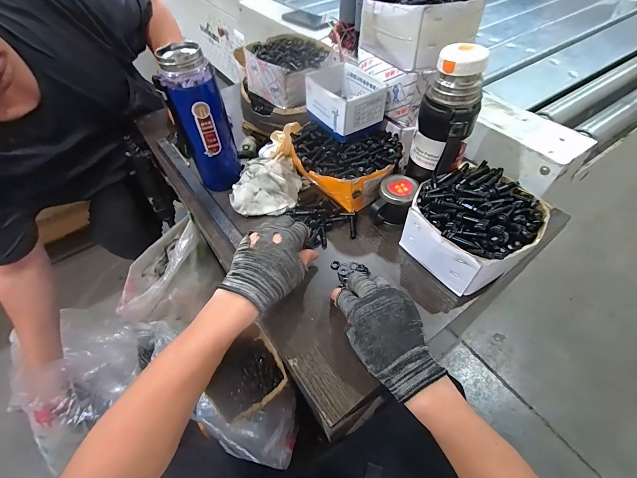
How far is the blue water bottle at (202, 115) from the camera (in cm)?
49.9
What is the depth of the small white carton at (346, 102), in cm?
51.2
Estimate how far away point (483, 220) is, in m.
0.383
